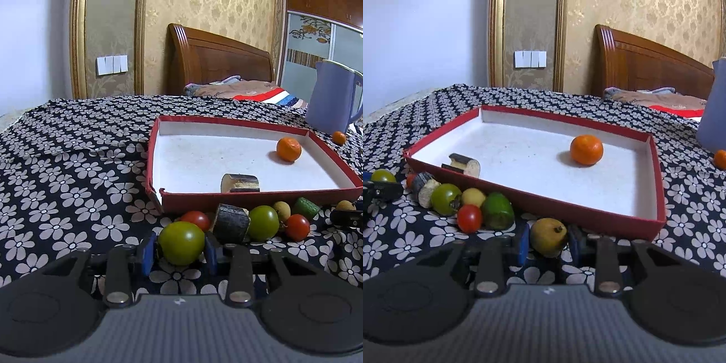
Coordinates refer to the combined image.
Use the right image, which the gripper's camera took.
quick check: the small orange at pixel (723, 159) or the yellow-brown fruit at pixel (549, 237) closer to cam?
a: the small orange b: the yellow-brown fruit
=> b
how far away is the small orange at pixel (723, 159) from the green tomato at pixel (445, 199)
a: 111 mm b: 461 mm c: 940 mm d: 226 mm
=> b
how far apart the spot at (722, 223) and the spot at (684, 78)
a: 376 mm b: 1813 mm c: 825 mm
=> b
